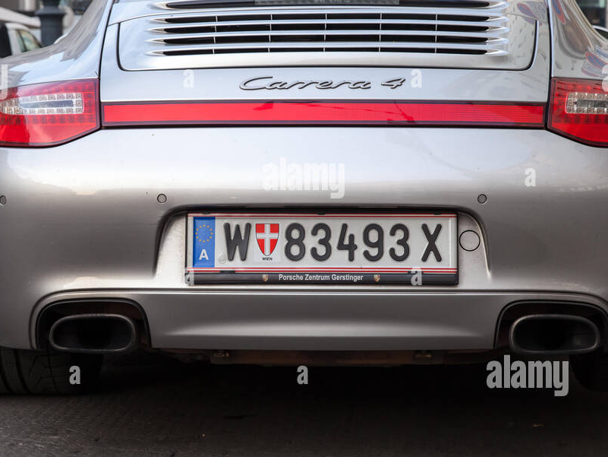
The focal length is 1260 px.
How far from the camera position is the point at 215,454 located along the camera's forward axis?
3.40 m

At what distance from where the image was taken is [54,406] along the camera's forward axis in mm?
3834

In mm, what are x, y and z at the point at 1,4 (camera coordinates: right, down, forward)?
(-10212, -7569, 42599)

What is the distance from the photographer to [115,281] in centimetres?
301

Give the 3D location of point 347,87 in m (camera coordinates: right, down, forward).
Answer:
(0.10, -0.34, 3.04)

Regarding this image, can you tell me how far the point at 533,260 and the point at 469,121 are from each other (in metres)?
0.36

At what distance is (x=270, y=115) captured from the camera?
300 centimetres

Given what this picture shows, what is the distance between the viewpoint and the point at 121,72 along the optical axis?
125 inches

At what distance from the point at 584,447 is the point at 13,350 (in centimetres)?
165

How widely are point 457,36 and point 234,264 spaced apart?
828 mm

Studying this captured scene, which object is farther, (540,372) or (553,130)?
(540,372)

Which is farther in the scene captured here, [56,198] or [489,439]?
[489,439]

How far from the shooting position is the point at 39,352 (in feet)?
11.6

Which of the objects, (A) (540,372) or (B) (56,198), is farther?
(A) (540,372)

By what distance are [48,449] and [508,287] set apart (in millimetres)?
1336

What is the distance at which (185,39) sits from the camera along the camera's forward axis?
3.26 meters

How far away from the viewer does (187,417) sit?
3.77 metres

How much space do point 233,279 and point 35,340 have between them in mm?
546

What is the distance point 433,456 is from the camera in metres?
3.39

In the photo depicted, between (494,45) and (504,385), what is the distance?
1290mm

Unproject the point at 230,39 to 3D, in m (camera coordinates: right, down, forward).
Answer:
(-0.19, -0.48, 3.23)
